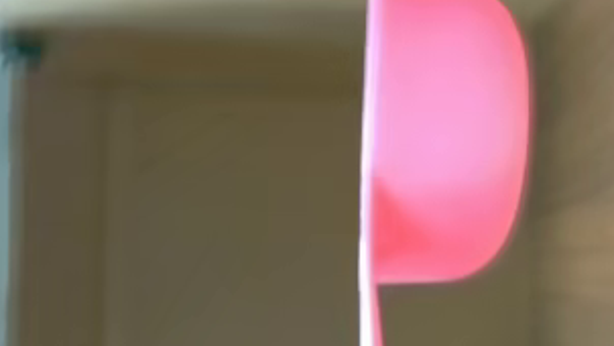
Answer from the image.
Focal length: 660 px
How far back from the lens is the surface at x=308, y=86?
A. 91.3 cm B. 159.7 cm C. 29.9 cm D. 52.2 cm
A. 91.3 cm
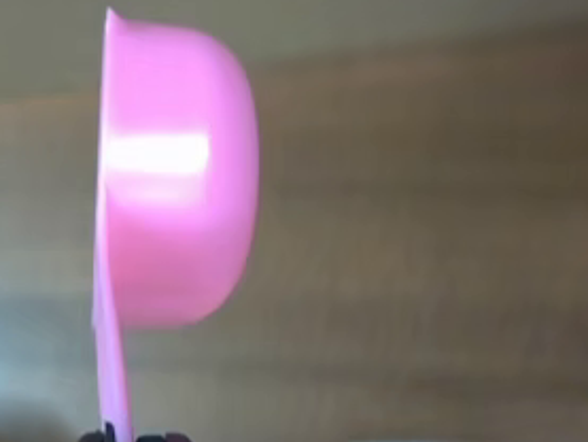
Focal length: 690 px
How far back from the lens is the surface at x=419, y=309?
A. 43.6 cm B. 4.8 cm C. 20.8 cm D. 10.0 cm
A. 43.6 cm
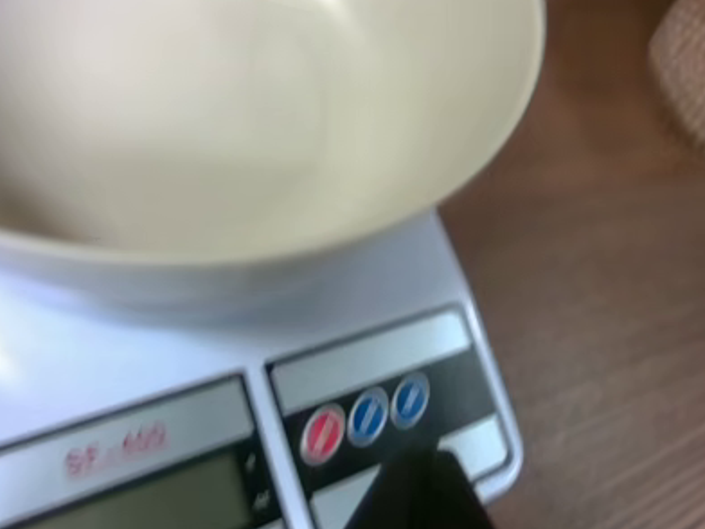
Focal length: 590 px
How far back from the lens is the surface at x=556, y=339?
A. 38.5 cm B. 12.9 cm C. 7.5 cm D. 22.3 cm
D. 22.3 cm
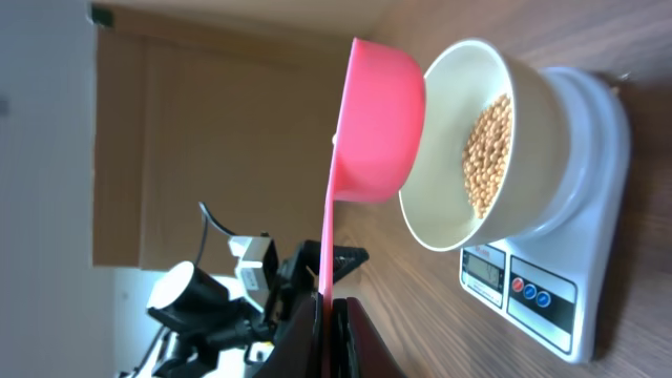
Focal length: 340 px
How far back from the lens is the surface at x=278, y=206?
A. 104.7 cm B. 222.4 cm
A. 104.7 cm
